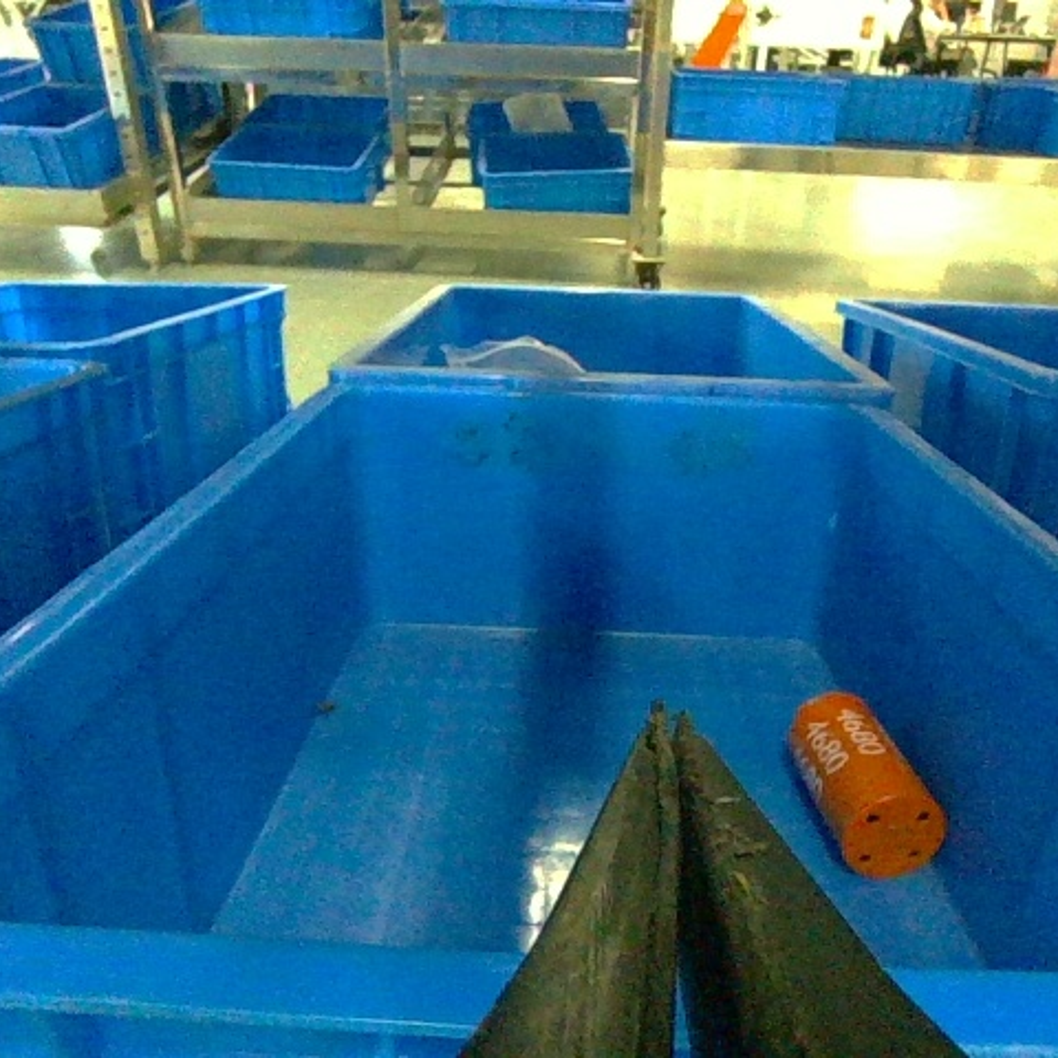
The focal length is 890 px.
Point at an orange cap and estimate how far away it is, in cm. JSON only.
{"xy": [865, 781], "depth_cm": 37.0}
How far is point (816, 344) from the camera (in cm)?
69.1
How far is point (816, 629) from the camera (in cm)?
55.8
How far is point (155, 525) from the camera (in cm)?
30.6
